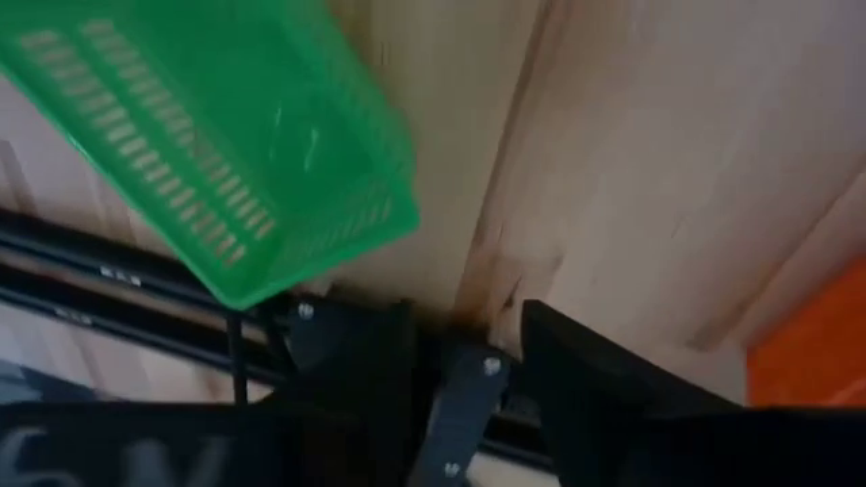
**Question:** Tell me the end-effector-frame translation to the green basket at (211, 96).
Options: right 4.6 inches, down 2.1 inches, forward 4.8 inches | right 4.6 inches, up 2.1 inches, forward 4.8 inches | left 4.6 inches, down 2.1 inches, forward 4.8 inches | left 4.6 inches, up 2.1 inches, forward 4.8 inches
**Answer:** left 4.6 inches, up 2.1 inches, forward 4.8 inches

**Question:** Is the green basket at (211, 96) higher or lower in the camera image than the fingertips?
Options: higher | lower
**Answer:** higher

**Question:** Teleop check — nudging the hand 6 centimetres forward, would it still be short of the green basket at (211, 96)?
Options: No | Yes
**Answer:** Yes

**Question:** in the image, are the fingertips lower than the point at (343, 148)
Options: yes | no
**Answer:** yes

